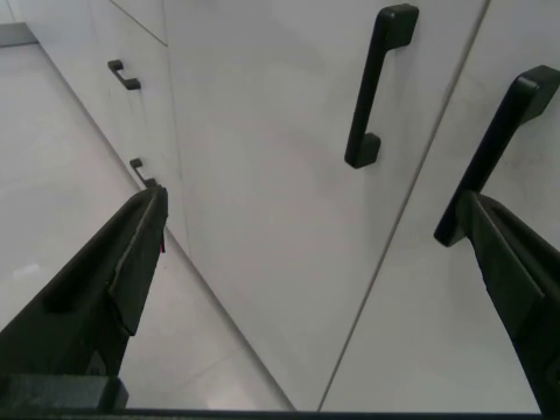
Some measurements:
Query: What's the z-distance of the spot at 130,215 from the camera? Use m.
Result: 0.108m
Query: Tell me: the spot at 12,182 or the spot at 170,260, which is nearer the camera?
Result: the spot at 170,260
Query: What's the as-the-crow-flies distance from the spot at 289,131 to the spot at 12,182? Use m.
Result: 1.056m
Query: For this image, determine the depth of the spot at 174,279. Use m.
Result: 0.887m
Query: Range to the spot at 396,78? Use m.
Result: 0.238m
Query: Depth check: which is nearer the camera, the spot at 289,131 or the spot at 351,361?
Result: the spot at 289,131
